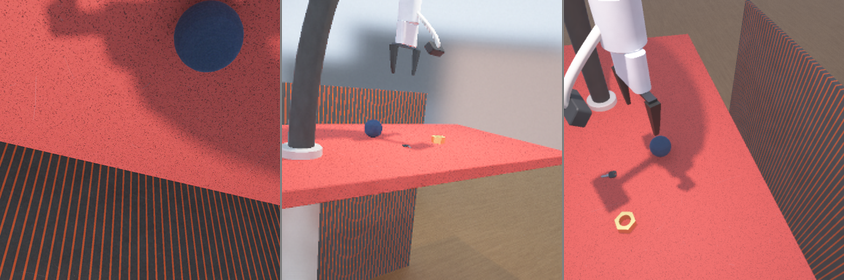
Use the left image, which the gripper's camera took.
camera-to-ball located at x=208, y=35 distance - 24.3 cm
farther from lens, pixel x=150, y=108 or pixel x=97, y=158 - pixel x=97, y=158
pixel x=216, y=224 depth - 81.0 cm
range to pixel x=28, y=27 - 29.3 cm
